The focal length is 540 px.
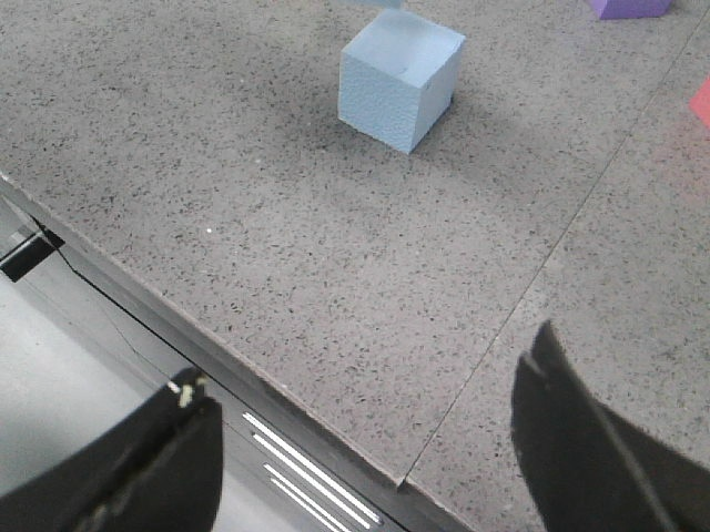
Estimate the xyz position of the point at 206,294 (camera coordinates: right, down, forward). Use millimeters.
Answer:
(-83, 24, 315)

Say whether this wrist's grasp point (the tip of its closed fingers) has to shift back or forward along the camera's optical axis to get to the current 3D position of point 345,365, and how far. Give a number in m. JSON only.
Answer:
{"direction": "forward", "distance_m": 0.181}

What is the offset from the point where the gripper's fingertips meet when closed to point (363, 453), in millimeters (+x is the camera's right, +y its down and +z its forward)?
(3, 69, 158)

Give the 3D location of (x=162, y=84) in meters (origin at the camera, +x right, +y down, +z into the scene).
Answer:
(-0.139, -0.124, 0.404)

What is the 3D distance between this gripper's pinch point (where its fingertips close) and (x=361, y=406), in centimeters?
17.6

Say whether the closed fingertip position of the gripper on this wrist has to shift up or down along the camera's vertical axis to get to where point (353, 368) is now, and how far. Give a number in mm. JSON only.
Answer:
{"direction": "down", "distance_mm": 31}

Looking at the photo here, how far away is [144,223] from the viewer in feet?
1.112

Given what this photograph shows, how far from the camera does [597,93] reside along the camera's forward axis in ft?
1.394

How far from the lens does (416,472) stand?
0.885 ft

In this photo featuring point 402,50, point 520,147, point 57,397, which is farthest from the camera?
point 57,397

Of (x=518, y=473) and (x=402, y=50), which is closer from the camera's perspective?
(x=518, y=473)

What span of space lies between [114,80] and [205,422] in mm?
367

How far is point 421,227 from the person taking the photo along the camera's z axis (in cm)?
34.9

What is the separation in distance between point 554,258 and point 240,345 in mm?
197

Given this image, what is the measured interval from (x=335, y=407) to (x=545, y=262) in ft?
0.519

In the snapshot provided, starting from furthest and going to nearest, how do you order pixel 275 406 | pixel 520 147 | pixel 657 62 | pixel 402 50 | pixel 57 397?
pixel 57 397, pixel 657 62, pixel 520 147, pixel 402 50, pixel 275 406

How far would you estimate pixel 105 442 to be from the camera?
0.275ft

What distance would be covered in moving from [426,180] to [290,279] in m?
0.118

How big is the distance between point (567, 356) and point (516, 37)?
0.281 meters

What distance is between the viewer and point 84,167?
359 millimetres

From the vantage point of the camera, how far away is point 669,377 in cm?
30.4

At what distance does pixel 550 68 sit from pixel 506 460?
310mm

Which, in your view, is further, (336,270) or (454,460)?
(336,270)

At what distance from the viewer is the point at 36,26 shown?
0.430 metres

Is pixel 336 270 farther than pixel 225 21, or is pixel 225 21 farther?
pixel 225 21

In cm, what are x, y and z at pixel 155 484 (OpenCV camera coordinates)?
(-3.0, 3.6, 8.5)

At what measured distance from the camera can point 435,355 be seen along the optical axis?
0.303 metres
